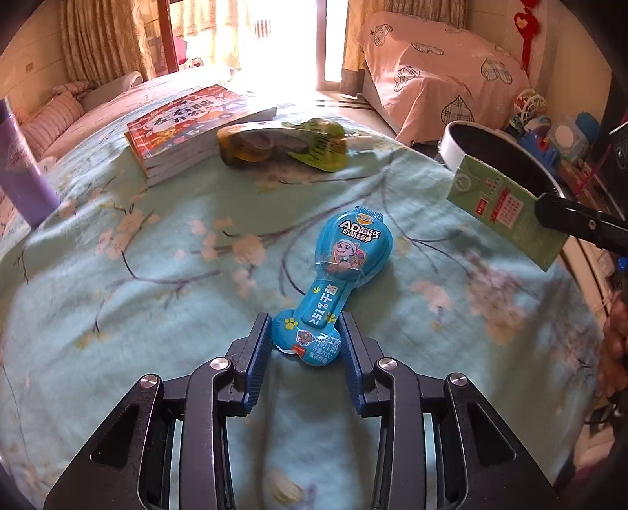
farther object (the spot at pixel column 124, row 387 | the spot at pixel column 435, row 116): spot at pixel column 435, row 116
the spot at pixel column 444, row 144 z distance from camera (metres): 0.23
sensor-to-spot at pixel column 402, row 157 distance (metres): 0.20
